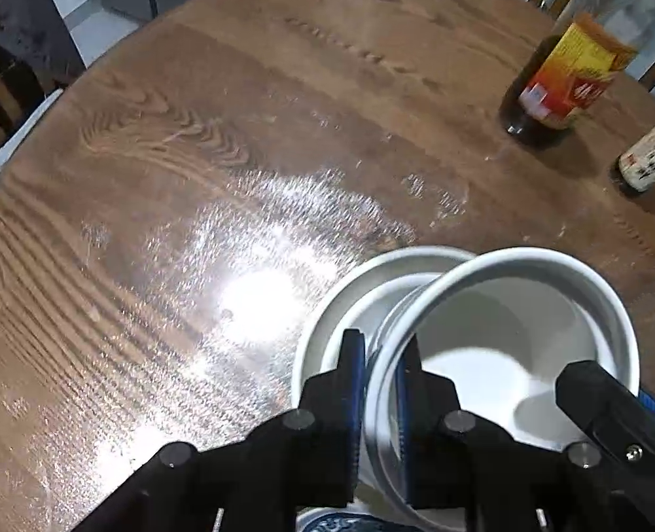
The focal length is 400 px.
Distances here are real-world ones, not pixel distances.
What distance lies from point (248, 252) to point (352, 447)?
0.614 feet

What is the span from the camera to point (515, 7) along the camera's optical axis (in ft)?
1.26

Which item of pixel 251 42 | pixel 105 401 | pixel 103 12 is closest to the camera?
pixel 105 401

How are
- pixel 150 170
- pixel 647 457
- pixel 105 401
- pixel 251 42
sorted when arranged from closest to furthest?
pixel 647 457 → pixel 105 401 → pixel 150 170 → pixel 251 42

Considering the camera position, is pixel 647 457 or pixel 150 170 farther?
pixel 150 170

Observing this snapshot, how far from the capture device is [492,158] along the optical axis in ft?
0.97

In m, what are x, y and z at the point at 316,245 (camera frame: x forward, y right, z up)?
(0.258, -0.007, 0.013)

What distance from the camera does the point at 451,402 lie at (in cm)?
8.7

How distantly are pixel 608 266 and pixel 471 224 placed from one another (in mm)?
134

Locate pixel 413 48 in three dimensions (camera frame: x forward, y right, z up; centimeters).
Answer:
(32.8, 7.5, 20.2)

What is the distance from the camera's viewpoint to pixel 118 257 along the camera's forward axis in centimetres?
24.2

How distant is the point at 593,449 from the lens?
6.3 cm

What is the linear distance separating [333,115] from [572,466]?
28.2cm

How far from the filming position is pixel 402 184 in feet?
0.91

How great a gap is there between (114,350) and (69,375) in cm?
4.0

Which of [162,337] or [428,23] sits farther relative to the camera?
[428,23]

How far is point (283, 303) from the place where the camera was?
0.24 meters

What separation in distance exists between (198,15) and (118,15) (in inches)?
57.49

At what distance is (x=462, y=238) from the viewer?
0.27m

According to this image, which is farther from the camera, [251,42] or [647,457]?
[251,42]

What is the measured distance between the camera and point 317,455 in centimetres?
7.7

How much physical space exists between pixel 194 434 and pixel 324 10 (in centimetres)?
37.3

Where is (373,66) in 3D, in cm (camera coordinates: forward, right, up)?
(31.5, 3.6, 17.2)
